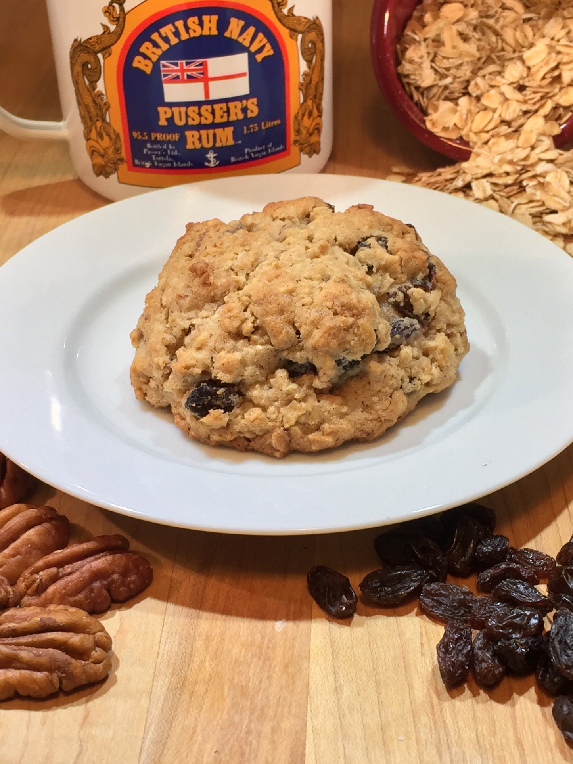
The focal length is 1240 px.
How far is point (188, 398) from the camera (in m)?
0.31
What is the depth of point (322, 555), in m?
0.30
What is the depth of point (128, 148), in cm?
41.4
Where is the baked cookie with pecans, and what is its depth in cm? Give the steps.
Pixel: (298, 328)
Opposite edges: (135, 351), (458, 305)
Size in pixels = √((458 − 135)² + (351 − 305)²) = 326 px
Physical size ≈ 8.3 cm
Depth = focal length × physical size / size in pixels = 1240 × 8.3 / 326 = 31.6 cm
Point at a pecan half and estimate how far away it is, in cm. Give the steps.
Pixel: (85, 575)
Opposite edges: (15, 587), (150, 565)
Size in pixels = √((150 − 15)² + (587 − 565)²) = 137 px
Physical size ≈ 3.2 cm
Depth = focal length × physical size / size in pixels = 1240 × 3.2 / 137 = 29.0 cm
